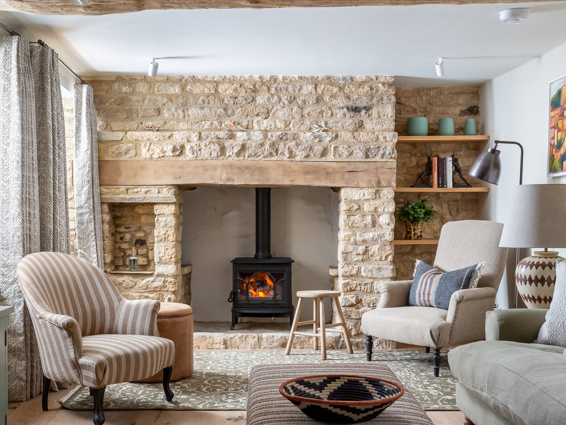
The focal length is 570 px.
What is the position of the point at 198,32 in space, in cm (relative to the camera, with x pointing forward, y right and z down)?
(368, -54, -115)

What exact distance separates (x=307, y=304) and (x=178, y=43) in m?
2.92

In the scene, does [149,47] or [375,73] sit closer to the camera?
[149,47]

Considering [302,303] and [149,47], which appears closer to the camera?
[149,47]

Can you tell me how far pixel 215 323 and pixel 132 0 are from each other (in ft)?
11.2

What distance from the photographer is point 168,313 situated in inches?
140

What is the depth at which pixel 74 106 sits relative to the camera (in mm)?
4542

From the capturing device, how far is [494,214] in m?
5.03

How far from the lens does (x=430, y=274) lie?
4327 millimetres

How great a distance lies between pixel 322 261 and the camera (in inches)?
226

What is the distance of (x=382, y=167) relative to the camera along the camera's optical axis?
495 cm

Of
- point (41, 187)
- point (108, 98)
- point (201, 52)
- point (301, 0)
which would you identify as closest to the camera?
point (301, 0)

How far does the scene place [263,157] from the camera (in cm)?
490

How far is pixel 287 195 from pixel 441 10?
2.74 metres

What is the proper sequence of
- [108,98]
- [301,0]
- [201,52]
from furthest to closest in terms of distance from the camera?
[108,98] > [201,52] > [301,0]

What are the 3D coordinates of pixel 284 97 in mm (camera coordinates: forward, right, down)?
(4930, 10, -982)

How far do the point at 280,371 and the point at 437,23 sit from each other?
7.83 ft

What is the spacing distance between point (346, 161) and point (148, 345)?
2.55 metres

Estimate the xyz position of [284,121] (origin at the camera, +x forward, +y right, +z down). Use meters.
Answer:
(4.91, 0.01, -0.77)

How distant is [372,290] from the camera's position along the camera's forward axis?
4960 mm

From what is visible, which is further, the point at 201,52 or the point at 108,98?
the point at 108,98

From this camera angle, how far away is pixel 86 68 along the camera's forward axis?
4626mm

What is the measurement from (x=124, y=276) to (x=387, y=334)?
229 cm
